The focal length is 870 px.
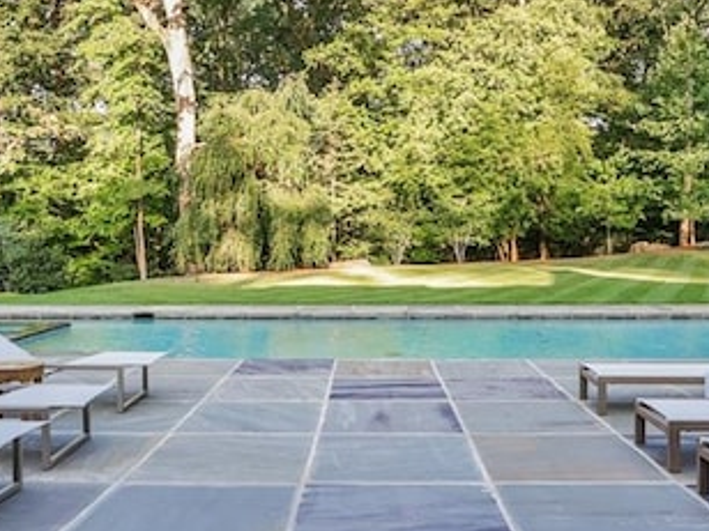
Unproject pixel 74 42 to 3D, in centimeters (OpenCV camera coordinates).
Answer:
(-808, -644, 2541)

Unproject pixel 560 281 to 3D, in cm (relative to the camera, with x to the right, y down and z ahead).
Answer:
(424, 34, 1795)

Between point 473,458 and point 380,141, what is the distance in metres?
20.9

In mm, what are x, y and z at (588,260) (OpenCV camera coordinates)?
(6605, -118, 24659)

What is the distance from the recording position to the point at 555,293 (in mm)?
15579

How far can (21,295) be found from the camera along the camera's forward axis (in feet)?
56.4

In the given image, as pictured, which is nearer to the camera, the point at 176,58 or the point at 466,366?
the point at 466,366

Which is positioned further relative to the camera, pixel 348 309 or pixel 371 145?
pixel 371 145

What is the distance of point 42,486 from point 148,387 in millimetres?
2921

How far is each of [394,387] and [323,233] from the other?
13.2 meters

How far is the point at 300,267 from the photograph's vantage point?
2102cm

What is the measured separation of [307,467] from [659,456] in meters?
2.13

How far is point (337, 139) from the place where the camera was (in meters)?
24.7

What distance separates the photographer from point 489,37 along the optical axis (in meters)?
25.8

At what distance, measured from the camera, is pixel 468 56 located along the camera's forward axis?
2606 centimetres

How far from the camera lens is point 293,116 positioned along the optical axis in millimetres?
21286

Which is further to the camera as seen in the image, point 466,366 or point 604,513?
point 466,366

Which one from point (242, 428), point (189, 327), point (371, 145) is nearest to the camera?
point (242, 428)

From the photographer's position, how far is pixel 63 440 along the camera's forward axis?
5659 millimetres

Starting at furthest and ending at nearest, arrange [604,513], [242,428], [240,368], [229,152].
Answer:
[229,152], [240,368], [242,428], [604,513]

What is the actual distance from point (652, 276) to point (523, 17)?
34.1ft

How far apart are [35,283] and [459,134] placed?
497 inches

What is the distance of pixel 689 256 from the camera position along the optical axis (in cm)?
2453
